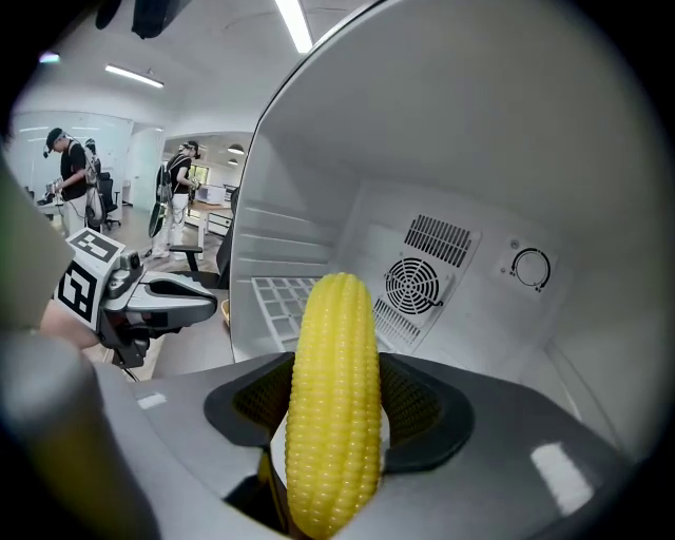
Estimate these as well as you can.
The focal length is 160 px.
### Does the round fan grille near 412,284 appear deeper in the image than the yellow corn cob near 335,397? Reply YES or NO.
YES.

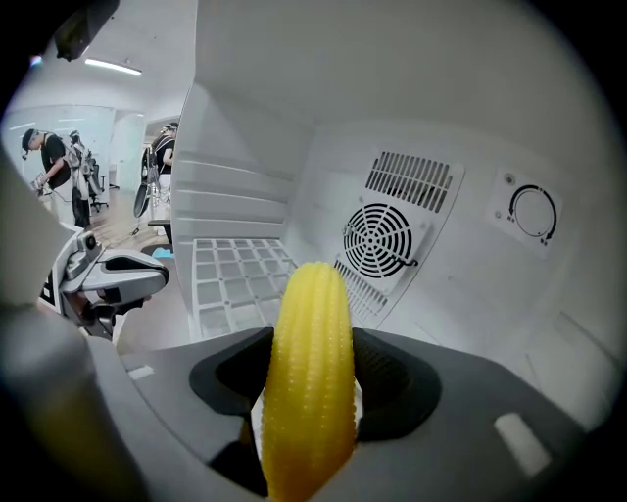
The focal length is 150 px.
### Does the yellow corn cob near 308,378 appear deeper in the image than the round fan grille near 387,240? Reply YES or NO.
NO.

